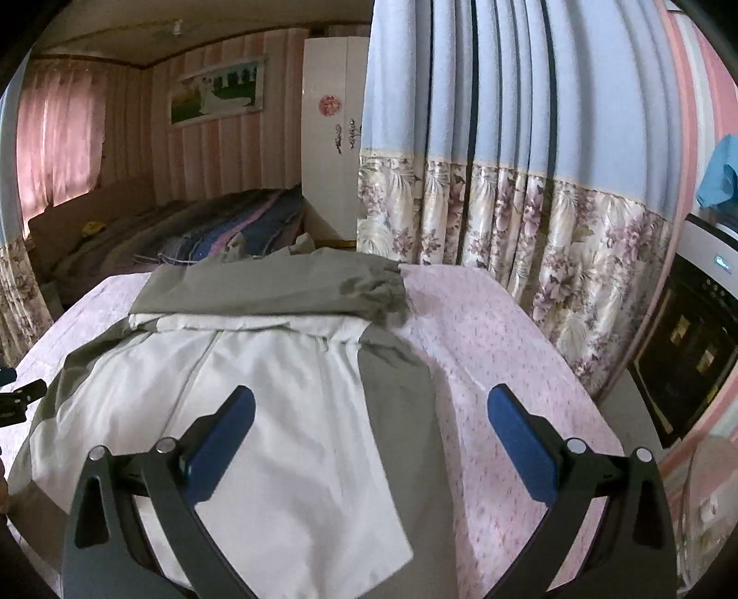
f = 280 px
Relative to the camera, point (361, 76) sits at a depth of 1.94 m.
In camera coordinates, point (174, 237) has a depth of 1.43 m.
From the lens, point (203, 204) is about 2.40 m away.
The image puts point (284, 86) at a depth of 2.31 m.
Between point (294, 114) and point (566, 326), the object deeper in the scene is point (294, 114).
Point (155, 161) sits 2.49 m from the camera.
